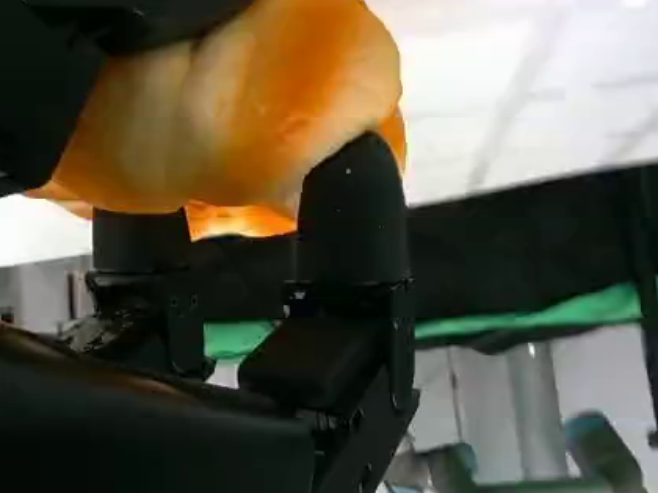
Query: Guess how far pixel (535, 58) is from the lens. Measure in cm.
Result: 26 cm
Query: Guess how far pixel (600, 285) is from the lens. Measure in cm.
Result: 77 cm
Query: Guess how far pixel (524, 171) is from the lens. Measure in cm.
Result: 44 cm
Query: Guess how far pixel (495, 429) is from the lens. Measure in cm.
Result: 167 cm
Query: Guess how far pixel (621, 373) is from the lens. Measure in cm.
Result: 156 cm
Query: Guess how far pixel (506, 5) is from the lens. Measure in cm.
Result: 21 cm
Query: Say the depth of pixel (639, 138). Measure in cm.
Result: 39 cm
